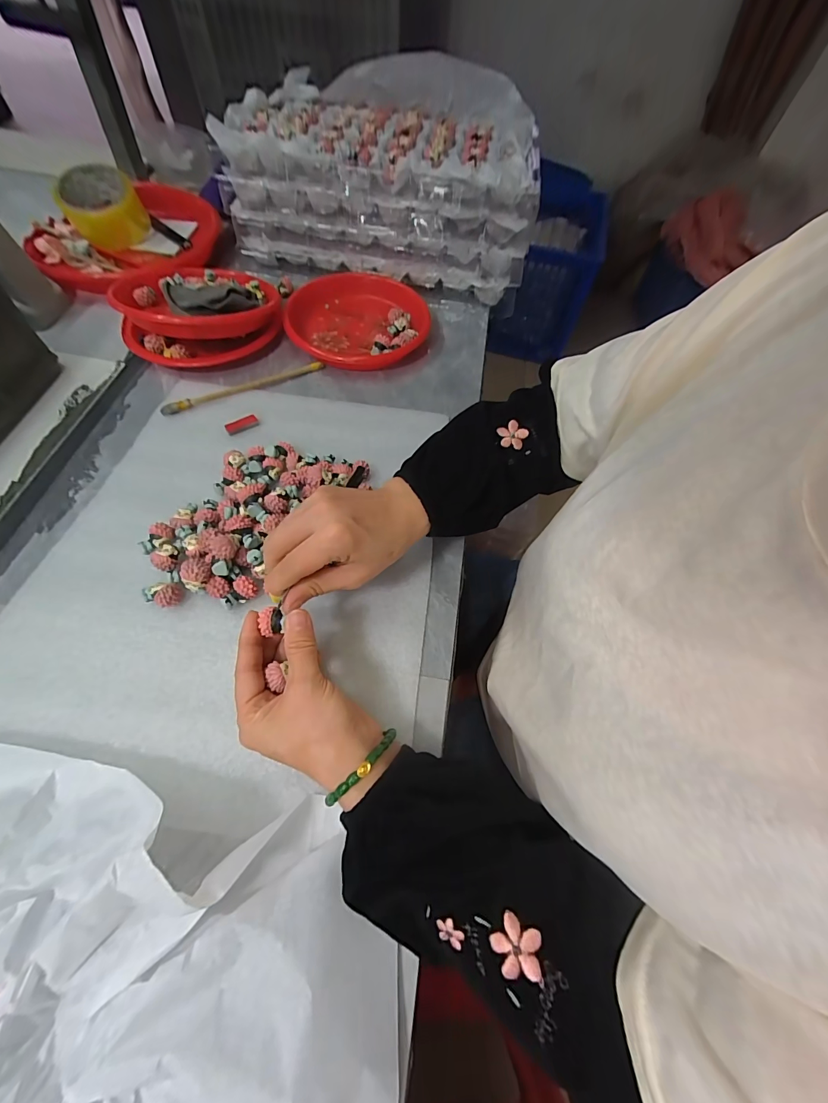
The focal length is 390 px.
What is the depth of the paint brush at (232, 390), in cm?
43.7
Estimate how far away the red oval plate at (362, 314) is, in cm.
49.7
